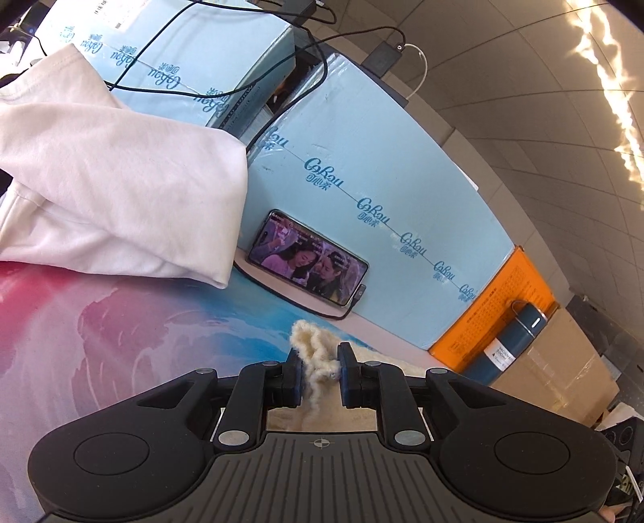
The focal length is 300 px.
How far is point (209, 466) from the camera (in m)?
0.051
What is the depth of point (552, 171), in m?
2.751
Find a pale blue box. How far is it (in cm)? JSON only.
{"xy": [347, 164], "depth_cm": 38.5}
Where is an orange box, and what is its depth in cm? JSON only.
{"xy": [517, 280], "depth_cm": 54.0}
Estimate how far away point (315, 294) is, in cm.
42.9
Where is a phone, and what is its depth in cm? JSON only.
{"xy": [287, 249], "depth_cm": 39.4}
